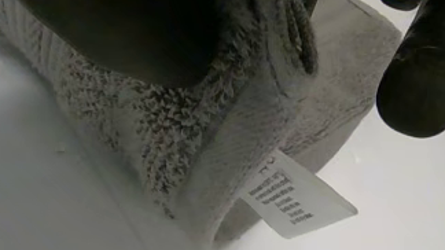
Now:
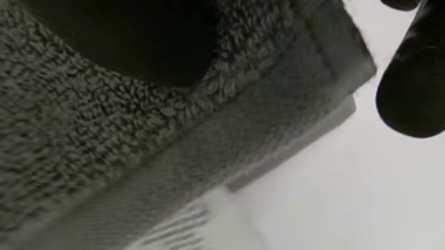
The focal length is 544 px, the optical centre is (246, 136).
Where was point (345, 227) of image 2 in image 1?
out of view
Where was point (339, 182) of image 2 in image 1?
out of view
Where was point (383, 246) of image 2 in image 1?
out of view
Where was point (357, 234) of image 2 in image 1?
out of view
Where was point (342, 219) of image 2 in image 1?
out of view
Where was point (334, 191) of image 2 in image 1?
out of view
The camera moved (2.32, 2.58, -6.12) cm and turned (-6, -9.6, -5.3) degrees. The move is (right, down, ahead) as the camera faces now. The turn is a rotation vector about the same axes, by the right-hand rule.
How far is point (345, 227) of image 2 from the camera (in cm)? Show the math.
Match in image 1: out of view, so can't triangulate
Depth ≈ 31.5 cm
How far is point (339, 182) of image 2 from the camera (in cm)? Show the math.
Match in image 1: out of view, so can't triangulate
Depth ≈ 32.4 cm
